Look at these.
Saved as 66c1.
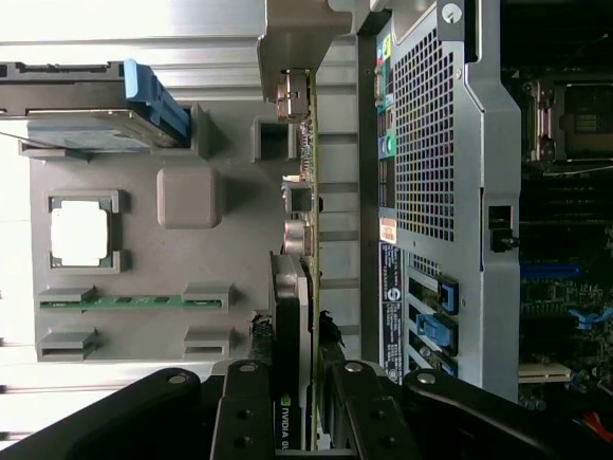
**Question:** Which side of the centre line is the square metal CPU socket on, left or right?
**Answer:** left

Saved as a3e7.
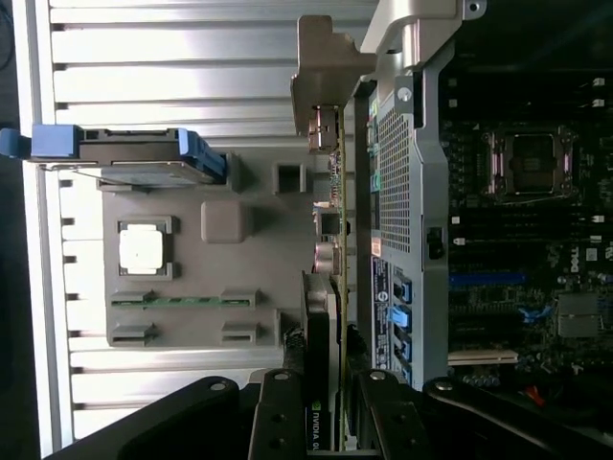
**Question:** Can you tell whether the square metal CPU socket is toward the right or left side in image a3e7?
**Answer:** right

